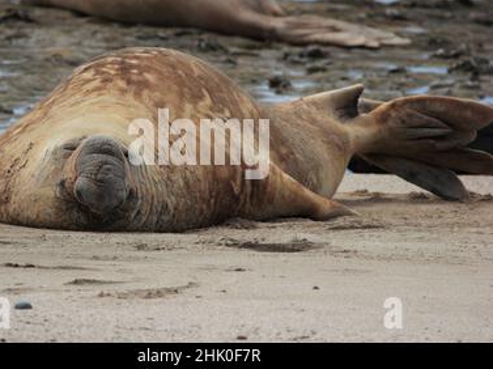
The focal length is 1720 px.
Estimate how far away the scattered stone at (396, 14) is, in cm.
1381.2
